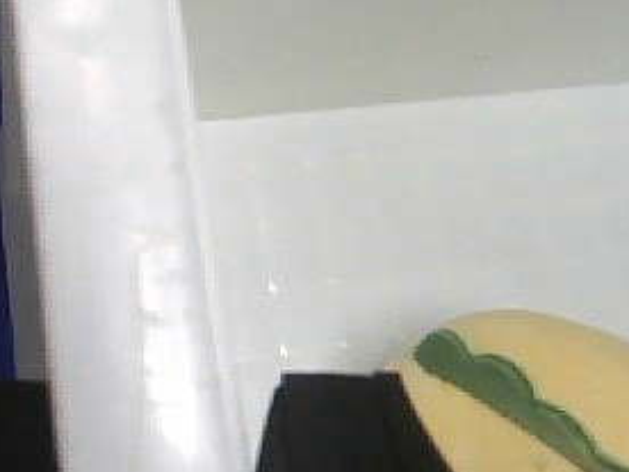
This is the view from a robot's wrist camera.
[INFO] sensor-to-spot at [602, 119] distance: 37.7 centimetres
[INFO] the spot at [117, 74] camera distance: 10.2 centimetres
[INFO] spatial distance the spot at [117, 74] to the spot at [472, 37]: 23.8 centimetres
[INFO] depth to the spot at [286, 233]: 34.0 centimetres
[INFO] the spot at [427, 466] depth from viewpoint: 9.5 centimetres
[INFO] closer to camera (the spot at [472, 37] vs the spot at [167, 245]): the spot at [167, 245]
[INFO] the spot at [297, 297] depth (from camera): 33.2 centimetres
